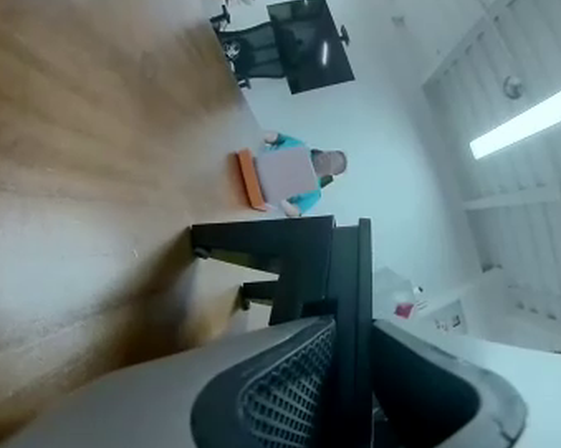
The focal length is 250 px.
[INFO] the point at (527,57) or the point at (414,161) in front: the point at (527,57)
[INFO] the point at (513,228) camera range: 1.93 m
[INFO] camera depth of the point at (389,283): 2.06 m
